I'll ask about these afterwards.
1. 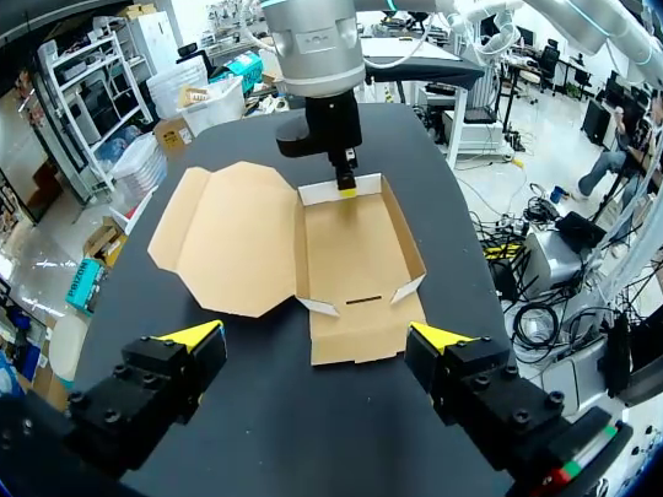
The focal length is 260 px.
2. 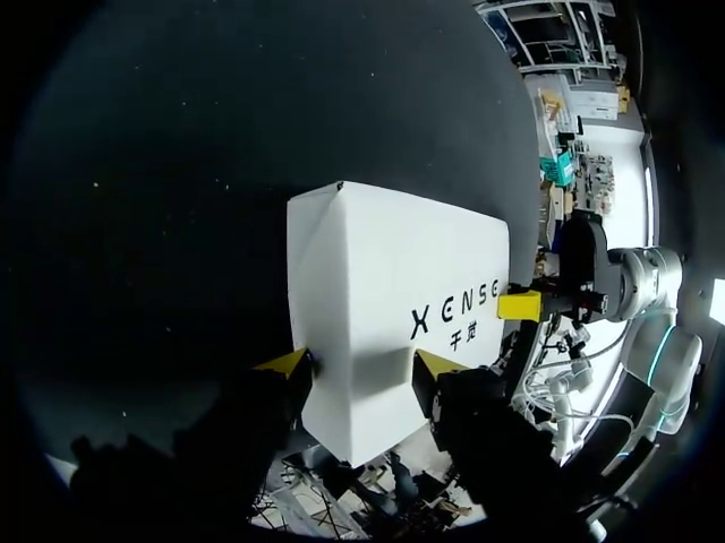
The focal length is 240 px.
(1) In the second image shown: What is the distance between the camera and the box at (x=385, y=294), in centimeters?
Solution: 9.6
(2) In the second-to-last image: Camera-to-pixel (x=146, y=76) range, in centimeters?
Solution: 246.9
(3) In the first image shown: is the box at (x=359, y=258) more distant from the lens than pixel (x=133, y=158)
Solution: nope
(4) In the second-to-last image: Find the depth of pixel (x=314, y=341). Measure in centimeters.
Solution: 29.0
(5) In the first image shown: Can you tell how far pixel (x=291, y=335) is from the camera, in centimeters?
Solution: 29.8
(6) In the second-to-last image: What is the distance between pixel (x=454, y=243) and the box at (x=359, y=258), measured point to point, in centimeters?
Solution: 14.5
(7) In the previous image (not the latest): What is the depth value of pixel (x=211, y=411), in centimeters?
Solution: 24.1
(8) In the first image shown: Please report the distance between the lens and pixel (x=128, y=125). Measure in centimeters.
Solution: 239.1
